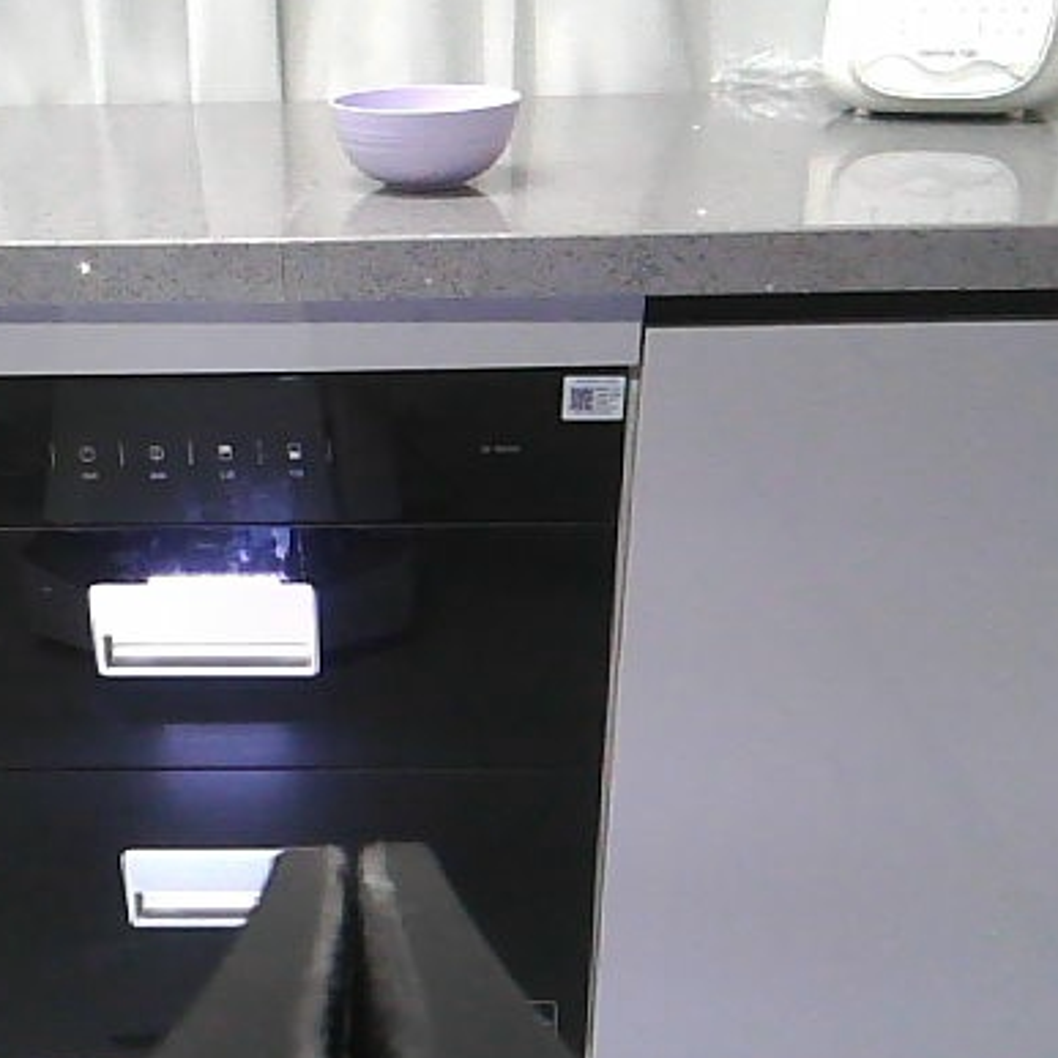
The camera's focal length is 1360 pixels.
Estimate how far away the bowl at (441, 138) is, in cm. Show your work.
Actual size ≈ 11.3 cm
Endpoints: (340, 138), (507, 138)
Apparent size = 507 - 340 = 167 px
Distance = focal length × actual size / apparent size = 1360 × 11.3 / 167 = 92.0 cm
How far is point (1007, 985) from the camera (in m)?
1.11
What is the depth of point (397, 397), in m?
0.90
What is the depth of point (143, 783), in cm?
105.7
